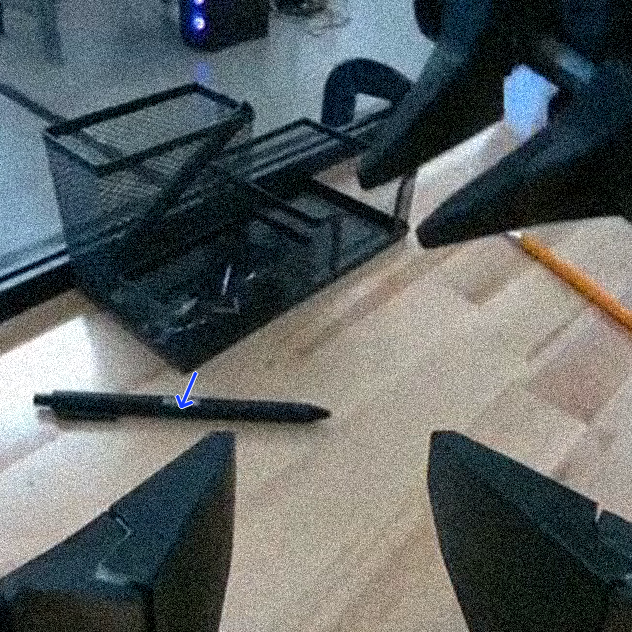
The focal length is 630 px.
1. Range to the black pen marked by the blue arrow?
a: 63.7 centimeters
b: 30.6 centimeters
b
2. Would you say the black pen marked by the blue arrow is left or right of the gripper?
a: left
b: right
a
